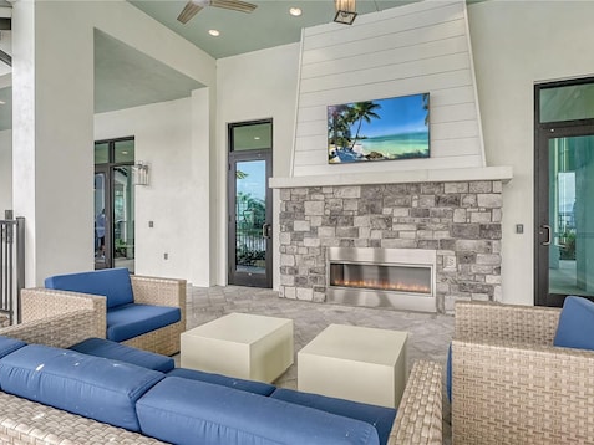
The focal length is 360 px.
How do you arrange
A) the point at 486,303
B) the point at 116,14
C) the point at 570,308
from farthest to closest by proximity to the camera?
the point at 116,14, the point at 486,303, the point at 570,308

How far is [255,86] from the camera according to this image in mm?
5877

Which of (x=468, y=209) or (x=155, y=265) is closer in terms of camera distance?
(x=468, y=209)

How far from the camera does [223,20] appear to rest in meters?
4.96

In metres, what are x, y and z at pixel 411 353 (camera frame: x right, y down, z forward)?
(0.97, 1.11, 2.94)

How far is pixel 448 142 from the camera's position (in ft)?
14.0

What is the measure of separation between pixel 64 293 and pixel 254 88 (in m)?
4.29

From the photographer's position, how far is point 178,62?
17.9 ft

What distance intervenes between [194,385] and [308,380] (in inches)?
42.6

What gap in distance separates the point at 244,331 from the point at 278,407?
164cm

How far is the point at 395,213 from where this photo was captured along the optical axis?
4.44m

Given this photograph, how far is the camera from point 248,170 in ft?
20.1

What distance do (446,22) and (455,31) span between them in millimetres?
162

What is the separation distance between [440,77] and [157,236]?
5.36m

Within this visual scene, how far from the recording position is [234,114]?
6.08 m

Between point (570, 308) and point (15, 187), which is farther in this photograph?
point (15, 187)

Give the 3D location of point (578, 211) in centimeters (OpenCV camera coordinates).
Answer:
(329, -12, 393)

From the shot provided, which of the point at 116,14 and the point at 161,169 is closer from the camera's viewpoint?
the point at 116,14

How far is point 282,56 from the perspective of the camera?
5642 mm

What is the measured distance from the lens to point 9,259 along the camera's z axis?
12.4 ft

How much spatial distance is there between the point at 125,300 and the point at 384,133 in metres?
3.46

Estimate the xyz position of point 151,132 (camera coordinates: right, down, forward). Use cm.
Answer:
(-268, -168, 688)

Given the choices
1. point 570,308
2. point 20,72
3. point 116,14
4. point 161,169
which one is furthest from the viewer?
point 161,169
